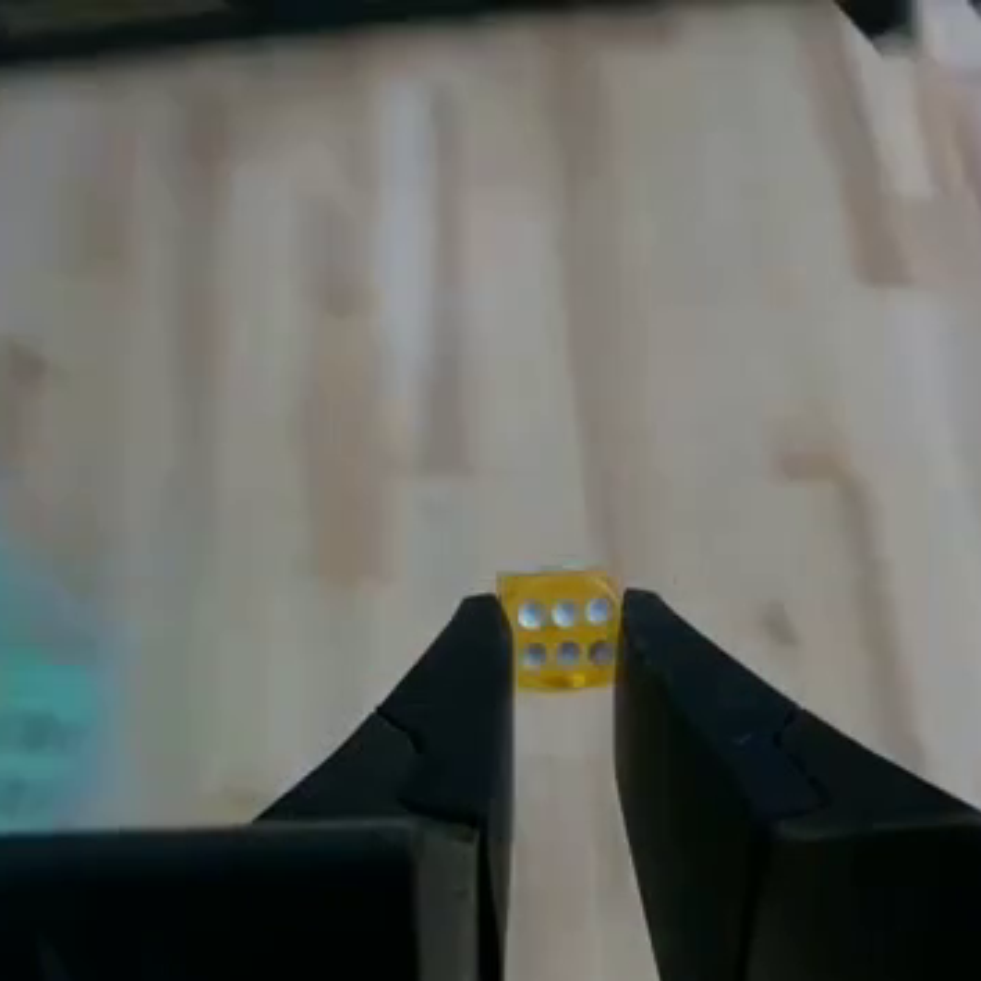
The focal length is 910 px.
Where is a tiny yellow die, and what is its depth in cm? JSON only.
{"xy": [561, 605], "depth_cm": 10.7}
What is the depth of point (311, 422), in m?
0.443
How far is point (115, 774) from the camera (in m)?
0.391
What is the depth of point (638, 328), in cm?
44.7
